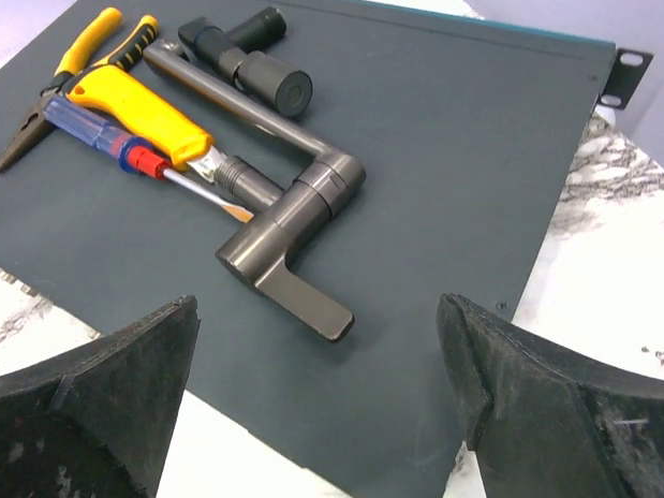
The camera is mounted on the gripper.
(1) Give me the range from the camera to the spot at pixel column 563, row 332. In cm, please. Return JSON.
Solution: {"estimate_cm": 22.1}
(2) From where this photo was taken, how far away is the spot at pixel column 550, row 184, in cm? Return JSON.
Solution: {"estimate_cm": 21.4}
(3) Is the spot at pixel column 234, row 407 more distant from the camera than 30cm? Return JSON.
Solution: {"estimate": false}
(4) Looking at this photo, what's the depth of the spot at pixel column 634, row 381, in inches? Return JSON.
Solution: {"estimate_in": 2.9}
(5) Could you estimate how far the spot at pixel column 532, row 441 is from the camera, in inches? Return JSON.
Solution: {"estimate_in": 3.3}
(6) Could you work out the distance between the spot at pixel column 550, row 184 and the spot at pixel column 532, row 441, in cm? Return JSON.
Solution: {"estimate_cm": 16.6}
